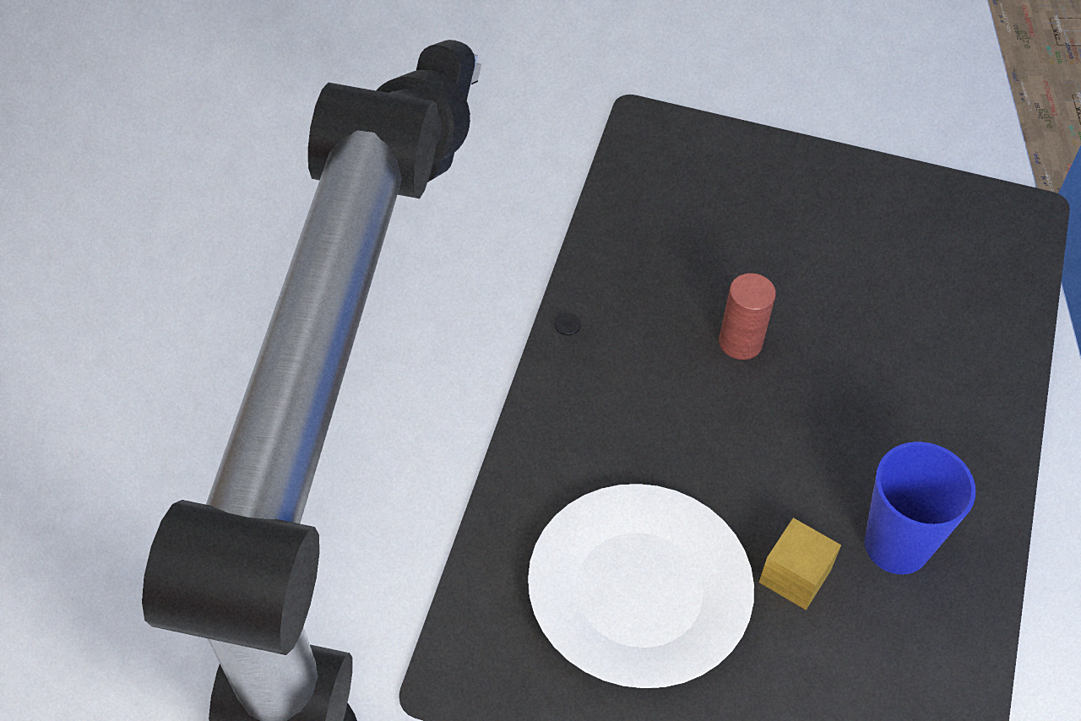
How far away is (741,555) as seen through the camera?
1.199 meters

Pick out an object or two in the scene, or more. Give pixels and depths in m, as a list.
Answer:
- coin (567, 324): 1.338 m
- block (799, 563): 1.168 m

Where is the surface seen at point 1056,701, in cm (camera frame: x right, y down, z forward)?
(38.7, 25.5, 115.9)

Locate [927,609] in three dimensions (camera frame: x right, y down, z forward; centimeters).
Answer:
(29.9, 19.2, 119.6)

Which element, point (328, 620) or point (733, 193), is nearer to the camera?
point (328, 620)

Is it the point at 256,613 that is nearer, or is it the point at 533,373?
the point at 256,613

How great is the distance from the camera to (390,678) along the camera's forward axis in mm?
1151

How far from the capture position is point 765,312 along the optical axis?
1.275 metres

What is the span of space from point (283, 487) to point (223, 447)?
421 millimetres

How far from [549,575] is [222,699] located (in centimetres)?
29.5

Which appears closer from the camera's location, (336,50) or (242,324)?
(242,324)

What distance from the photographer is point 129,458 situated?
4.105 ft

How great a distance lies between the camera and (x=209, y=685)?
114.3 cm

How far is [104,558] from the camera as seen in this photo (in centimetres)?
119.9

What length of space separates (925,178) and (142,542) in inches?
30.74

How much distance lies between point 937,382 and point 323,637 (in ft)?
1.830

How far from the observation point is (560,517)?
121.3 cm

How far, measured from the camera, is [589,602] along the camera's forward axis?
3.887 ft
